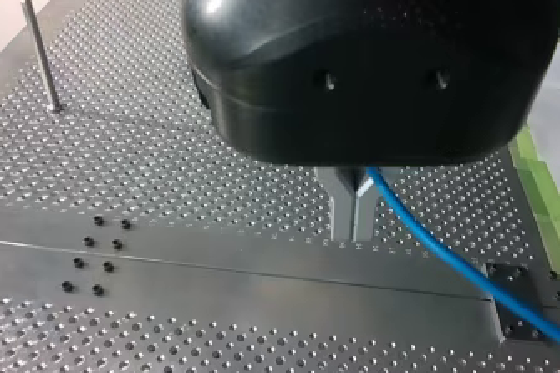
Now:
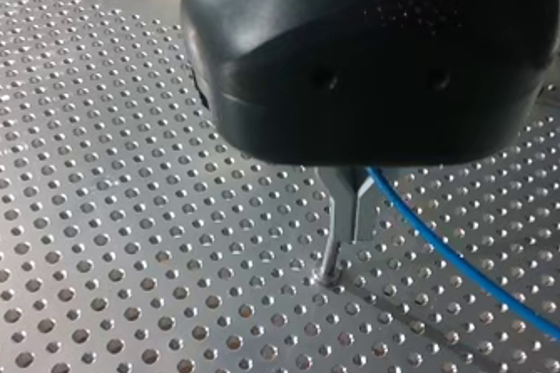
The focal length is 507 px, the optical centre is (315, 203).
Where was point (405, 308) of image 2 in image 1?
out of view
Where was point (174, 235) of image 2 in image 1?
out of view
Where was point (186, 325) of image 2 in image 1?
out of view
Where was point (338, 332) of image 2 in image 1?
out of view
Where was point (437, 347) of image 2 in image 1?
out of view
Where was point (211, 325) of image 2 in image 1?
out of view
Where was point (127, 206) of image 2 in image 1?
out of view
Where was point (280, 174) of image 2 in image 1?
out of view
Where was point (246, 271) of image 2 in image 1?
out of view
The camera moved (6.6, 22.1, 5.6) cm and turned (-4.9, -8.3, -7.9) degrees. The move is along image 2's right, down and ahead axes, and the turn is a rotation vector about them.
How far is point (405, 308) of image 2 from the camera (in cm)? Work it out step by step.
Same point in image 1: out of view, so can't triangulate
Depth by eye ≈ 31.2 cm
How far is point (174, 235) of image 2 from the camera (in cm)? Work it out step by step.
Same point in image 1: out of view, so can't triangulate
Depth by eye ≈ 33.1 cm
